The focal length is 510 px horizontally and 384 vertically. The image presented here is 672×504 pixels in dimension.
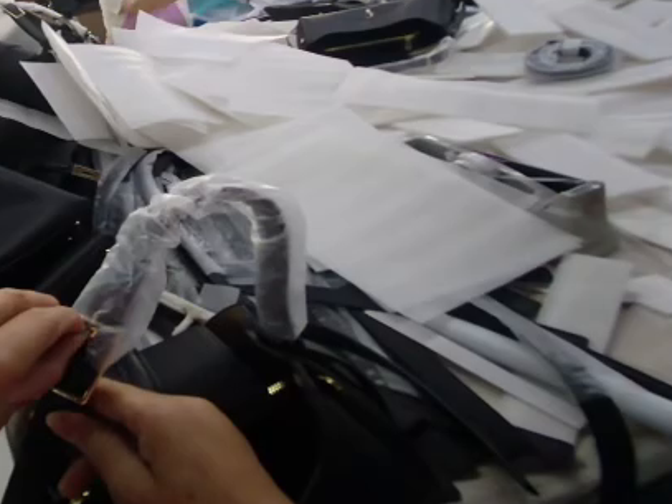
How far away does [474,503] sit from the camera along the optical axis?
47.1 cm

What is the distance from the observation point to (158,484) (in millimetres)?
249

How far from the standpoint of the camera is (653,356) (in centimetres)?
60.0

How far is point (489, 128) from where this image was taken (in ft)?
2.52

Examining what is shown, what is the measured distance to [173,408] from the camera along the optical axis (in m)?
0.27

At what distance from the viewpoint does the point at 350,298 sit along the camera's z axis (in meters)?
0.60
